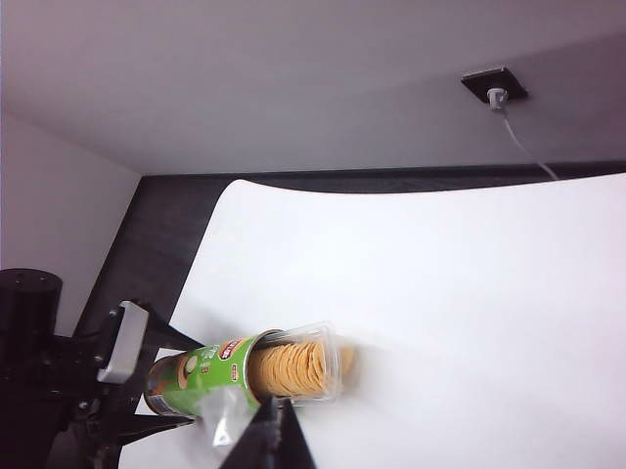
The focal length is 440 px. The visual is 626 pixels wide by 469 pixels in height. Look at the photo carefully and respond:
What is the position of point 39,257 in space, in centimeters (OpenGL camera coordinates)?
(-181.2, -15.8, -290.3)

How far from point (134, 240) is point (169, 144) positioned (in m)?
1.24

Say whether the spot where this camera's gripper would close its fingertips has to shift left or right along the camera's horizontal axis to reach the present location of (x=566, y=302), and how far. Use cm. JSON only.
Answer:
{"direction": "right", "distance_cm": 16.1}

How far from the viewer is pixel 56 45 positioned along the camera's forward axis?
4.404 feet

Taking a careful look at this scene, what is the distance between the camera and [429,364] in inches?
12.95

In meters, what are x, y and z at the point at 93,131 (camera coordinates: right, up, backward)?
(-1.206, 0.546, -2.396)

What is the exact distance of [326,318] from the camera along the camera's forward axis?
430 millimetres

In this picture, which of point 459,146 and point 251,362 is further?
point 459,146

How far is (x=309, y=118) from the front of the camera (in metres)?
1.23

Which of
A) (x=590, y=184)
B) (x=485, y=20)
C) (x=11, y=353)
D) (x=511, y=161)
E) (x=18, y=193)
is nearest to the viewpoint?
(x=590, y=184)

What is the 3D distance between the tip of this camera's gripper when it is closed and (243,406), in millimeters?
310

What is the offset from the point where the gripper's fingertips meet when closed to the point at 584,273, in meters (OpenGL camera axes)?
(0.171, 0.013, -0.177)

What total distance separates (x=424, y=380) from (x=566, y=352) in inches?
3.95

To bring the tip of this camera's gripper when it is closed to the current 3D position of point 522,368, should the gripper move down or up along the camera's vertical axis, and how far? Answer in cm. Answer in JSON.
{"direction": "down", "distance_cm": 4.8}

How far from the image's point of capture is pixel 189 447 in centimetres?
51.5

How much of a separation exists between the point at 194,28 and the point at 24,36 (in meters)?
0.74

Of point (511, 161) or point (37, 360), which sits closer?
point (37, 360)

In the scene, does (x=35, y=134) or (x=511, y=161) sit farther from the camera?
(x=35, y=134)

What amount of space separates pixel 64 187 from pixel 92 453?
2.99m

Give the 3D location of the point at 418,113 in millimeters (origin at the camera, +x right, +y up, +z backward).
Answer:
(221, 266, -991)

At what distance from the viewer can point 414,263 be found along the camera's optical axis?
37.5 centimetres

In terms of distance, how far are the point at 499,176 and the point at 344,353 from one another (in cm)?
92.2

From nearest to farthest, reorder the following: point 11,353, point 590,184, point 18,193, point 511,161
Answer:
point 590,184
point 11,353
point 511,161
point 18,193

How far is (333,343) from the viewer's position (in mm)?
368

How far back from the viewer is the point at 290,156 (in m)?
1.64

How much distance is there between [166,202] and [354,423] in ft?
9.15

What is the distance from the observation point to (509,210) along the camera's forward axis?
0.33 metres
